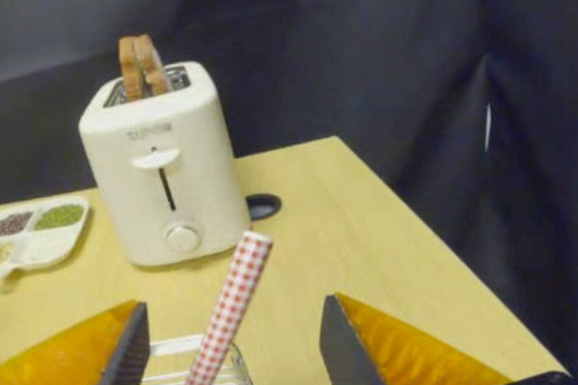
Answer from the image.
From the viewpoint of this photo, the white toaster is 348 mm away.
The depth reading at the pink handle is 153 mm.
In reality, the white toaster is 123 mm wide.
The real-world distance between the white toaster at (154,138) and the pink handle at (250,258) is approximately 213 mm.
